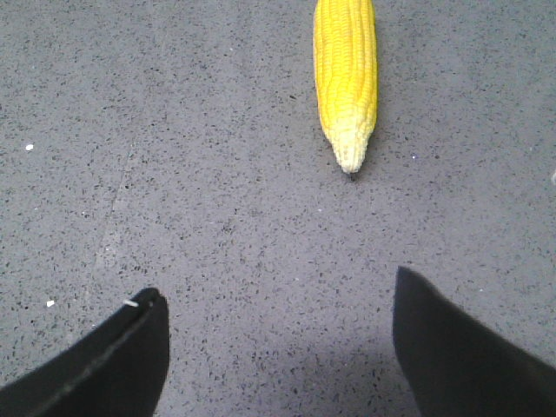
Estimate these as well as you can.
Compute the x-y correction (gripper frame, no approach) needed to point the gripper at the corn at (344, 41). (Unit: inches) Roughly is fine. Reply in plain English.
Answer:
The in-plane displacement from the gripper axis to the corn at (344, 41) amounts to 2 in to the right and 3 in up.
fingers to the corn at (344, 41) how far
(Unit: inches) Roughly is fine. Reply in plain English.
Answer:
From the end effector fingertips to the corn it is 11 in.
